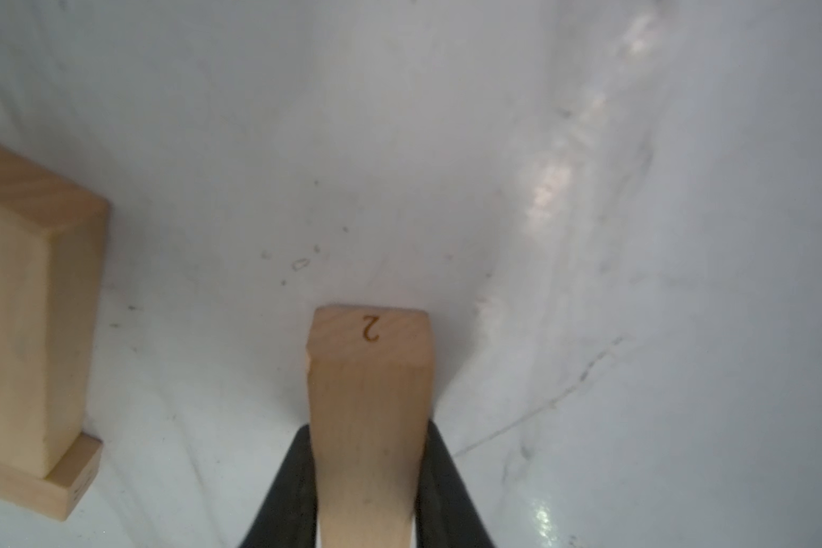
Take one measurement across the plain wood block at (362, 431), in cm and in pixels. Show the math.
True span ≈ 2.3 cm
Edges: (310, 431), (426, 431)
Apparent span = 426 - 310 = 116 px
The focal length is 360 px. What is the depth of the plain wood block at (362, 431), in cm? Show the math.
Depth = focal length * true span / apparent span = 360 * 2.3 / 116 = 7.1 cm
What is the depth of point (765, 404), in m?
0.077
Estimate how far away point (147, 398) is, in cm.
10.4
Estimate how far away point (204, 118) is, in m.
0.063
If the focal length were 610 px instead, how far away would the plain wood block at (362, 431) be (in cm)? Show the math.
Depth = focal length * true span / apparent span = 610 * 2.3 / 116 = 12.1 cm
